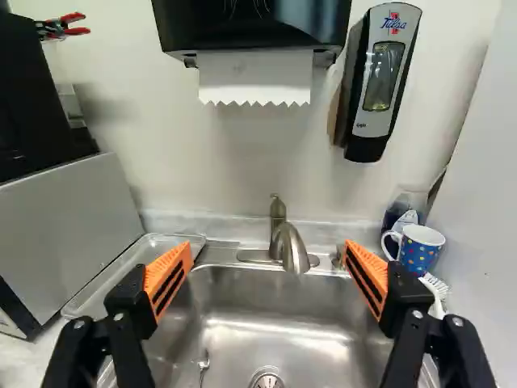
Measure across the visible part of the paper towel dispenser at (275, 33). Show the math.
True span ≈ 28.9 cm
Edges: (158, 33), (346, 33)
Span in pixels = 346 − 158 = 188 px
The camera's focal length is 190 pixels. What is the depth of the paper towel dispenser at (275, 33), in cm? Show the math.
Depth = focal length × true span ÷ span in pixels = 190 × 28.9 ÷ 188 = 29.2 cm
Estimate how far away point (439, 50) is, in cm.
41.3
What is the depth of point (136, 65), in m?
0.51
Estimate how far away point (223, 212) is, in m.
0.69
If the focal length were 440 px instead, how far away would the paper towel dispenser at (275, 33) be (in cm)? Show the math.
Depth = focal length × true span ÷ span in pixels = 440 × 28.9 ÷ 188 = 67.6 cm
